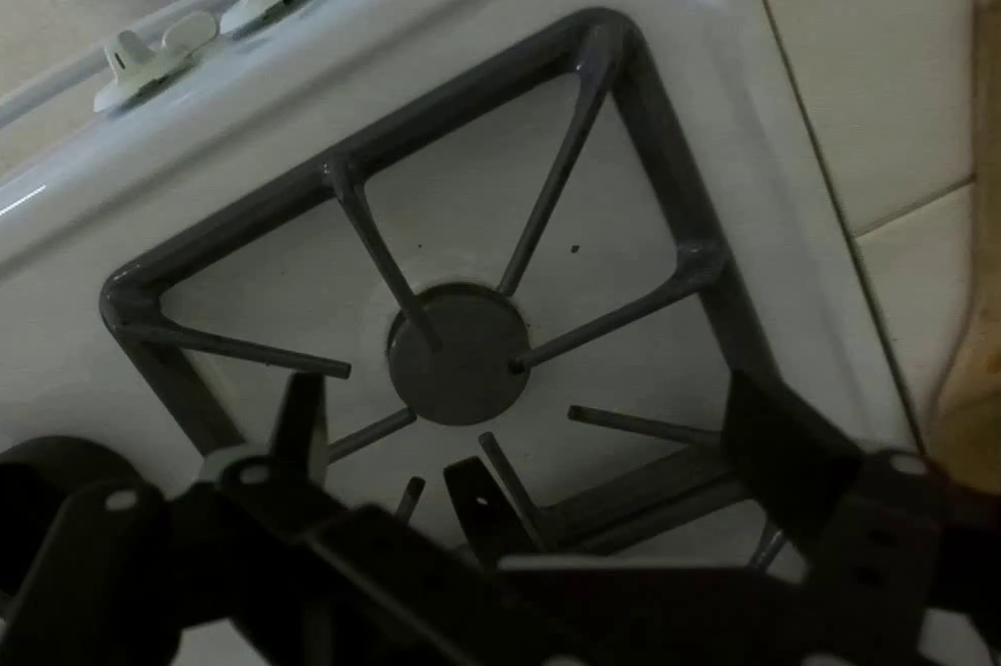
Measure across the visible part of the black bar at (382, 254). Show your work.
Actual span ~ 9.2 cm
Edges: (333, 160), (432, 349)
Apparent span = sqrt((432 - 333)**2 + (349 - 160)**2) = 213 px
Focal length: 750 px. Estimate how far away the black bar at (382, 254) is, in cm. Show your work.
Distance = focal length * actual span / apparent span = 750 * 9.2 / 213 = 32.4 cm
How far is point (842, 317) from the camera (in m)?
0.340
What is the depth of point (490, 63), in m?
0.294
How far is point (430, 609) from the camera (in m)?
0.081
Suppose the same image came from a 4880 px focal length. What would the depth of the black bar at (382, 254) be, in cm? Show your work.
Distance = focal length * actual span / apparent span = 4880 * 9.2 / 213 = 210.8 cm
